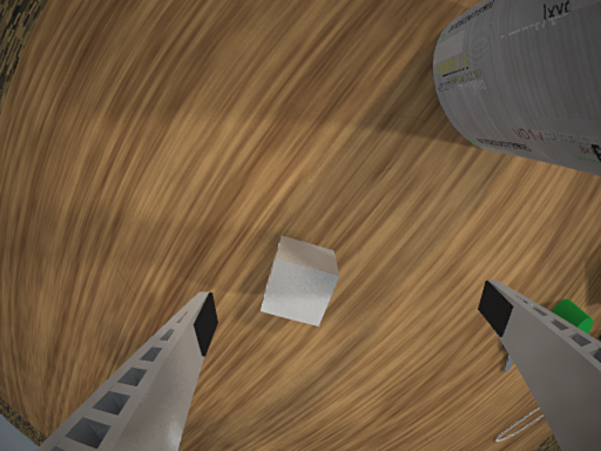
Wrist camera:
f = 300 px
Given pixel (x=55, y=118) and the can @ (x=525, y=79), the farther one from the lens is pixel (x=55, y=118).
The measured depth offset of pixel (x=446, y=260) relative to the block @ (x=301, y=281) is 2.6 cm.
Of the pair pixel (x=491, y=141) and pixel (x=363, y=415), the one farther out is pixel (x=363, y=415).
